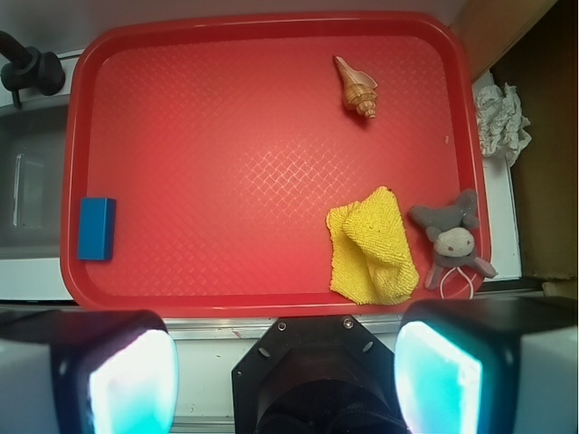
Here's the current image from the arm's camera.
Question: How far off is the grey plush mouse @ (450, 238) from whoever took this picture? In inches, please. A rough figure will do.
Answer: Approximately 10 in

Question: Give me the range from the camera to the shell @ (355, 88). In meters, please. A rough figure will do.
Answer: Approximately 0.28 m

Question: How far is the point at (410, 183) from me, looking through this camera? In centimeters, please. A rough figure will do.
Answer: Approximately 29 cm

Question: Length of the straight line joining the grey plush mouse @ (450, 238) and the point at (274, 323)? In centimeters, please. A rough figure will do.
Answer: Approximately 17 cm

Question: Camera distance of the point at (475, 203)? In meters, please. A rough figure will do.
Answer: Approximately 0.26 m

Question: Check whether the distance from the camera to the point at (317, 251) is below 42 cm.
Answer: Yes

